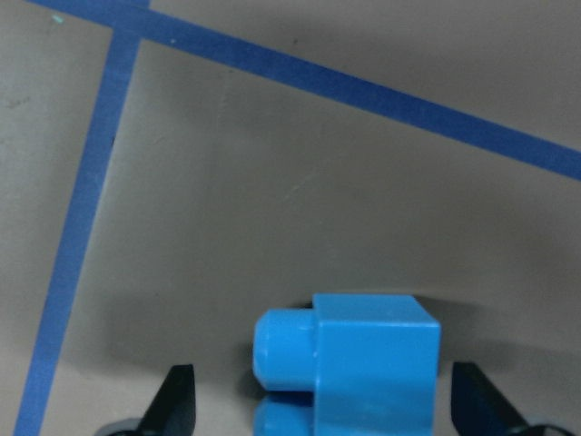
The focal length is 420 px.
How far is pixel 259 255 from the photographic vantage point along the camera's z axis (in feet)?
0.513

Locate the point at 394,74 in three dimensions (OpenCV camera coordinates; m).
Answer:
(0.036, -0.052, 0.151)

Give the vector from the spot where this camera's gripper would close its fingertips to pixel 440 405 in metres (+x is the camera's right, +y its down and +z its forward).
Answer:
(0.045, 0.015, 0.004)

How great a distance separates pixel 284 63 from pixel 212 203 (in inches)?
2.21

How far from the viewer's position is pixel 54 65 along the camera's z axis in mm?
147

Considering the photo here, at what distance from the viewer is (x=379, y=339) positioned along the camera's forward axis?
0.127 metres

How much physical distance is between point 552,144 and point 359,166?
0.072 metres

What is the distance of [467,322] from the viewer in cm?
16.1

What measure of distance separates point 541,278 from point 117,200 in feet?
0.529

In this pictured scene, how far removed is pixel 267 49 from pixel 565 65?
4.24 inches

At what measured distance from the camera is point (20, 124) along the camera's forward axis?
149 millimetres

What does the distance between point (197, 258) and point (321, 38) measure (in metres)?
0.091

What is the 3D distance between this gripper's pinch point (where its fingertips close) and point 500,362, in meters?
0.068

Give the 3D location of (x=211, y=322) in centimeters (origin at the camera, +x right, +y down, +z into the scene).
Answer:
(-3.0, 3.8, 15.9)

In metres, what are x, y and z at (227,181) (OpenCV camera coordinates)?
(-0.024, -0.014, 0.153)

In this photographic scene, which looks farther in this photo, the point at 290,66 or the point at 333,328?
the point at 290,66

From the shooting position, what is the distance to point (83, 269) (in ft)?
0.509

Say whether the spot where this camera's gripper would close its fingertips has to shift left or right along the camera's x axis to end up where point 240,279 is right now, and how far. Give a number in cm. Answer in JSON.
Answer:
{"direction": "left", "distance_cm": 3.2}

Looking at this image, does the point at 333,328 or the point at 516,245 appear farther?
the point at 516,245

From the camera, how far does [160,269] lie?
15.6cm

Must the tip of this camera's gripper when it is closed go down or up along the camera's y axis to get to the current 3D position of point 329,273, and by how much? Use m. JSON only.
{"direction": "up", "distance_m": 0.037}

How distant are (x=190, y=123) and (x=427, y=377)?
11.5 centimetres

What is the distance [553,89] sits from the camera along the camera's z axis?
0.501 ft

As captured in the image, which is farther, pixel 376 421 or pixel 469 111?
pixel 469 111

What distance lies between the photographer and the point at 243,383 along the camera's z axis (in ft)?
0.530
